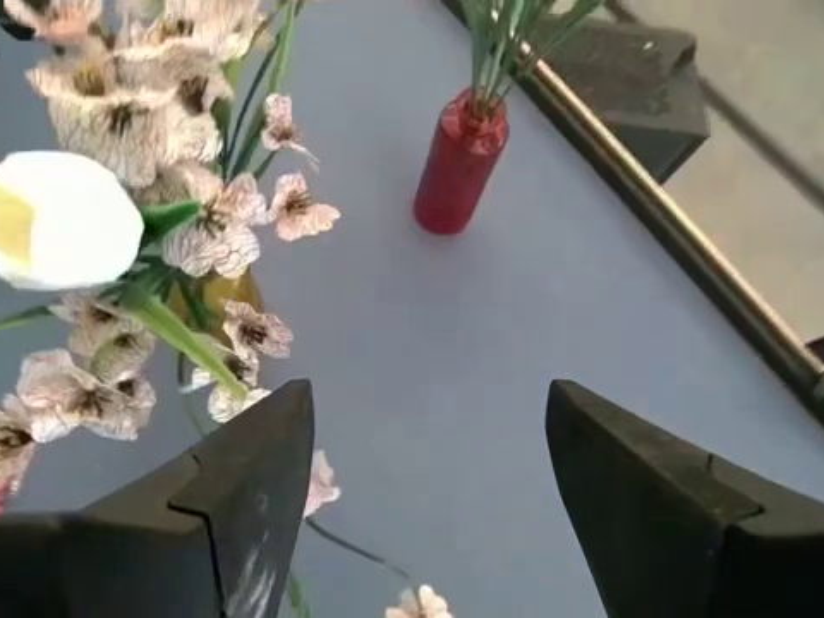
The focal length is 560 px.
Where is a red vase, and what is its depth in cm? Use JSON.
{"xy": [471, 136], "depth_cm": 38.8}
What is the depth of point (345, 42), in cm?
56.7
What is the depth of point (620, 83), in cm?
96.5
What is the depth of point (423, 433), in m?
0.42
